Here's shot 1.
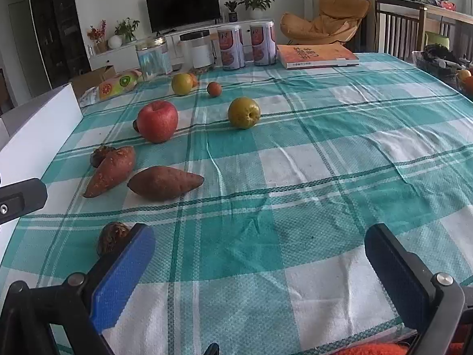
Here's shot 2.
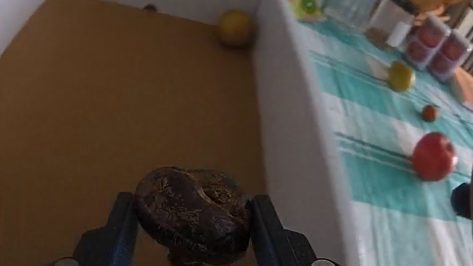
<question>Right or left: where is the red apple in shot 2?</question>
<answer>right</answer>
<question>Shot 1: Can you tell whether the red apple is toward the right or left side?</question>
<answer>left</answer>
